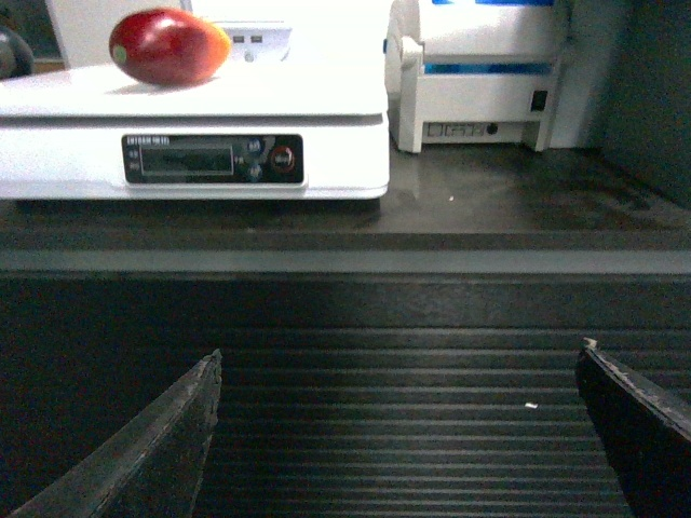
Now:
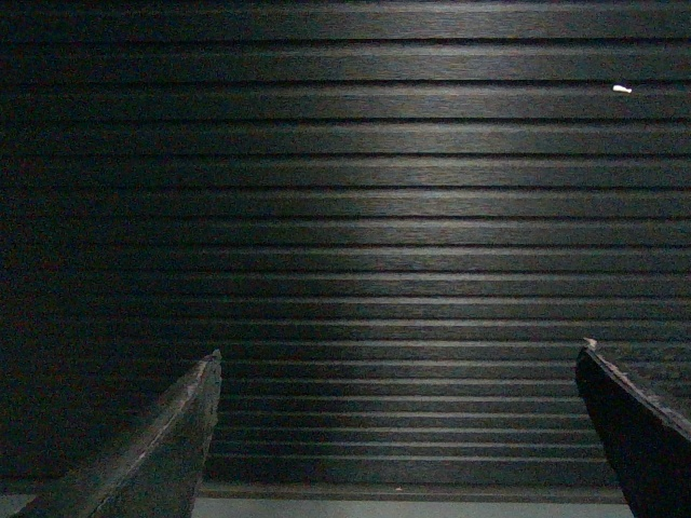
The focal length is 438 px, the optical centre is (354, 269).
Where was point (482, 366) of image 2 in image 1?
[476, 390]
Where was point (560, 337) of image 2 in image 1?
[553, 363]
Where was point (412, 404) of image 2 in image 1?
[409, 426]
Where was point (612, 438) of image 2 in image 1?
on the gripper
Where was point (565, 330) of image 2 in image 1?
[558, 356]
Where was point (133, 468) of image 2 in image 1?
on the gripper
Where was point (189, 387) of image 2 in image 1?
on the gripper
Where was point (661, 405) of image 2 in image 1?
on the gripper
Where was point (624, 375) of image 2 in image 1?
on the gripper
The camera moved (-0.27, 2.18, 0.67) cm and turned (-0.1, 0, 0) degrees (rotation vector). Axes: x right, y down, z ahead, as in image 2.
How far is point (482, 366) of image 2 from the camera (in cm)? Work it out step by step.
Match in image 1: (476, 390)
Lens distortion: small
Corrected for the turn = (476, 390) rotated by (0.1, 0, 0) degrees = (476, 389)
Disparity in y = 389 - 366 = 23 px
Pixels from centre = 389 - 269 = 120 px
Depth = (focal length × move down - pixels from centre × move ahead) / disparity = (438 × 2.18 - 120 × 0.67) / 23 = (954.84 - 80.4) / 23 = 874.44 / 23 = 38.0 cm
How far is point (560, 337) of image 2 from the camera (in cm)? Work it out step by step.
Match in image 1: (553, 363)
Lens distortion: small
Corrected for the turn = (553, 363) rotated by (0.1, 0, 0) degrees = (553, 362)
Disparity in y = 362 - 337 = 25 px
Pixels from centre = 362 - 269 = 93 px
Depth = (focal length × move down - pixels from centre × move ahead) / disparity = (438 × 2.18 - 93 × 0.67) / 25 = (954.84 - 62.31) / 25 = 892.53 / 25 = 35.7 cm
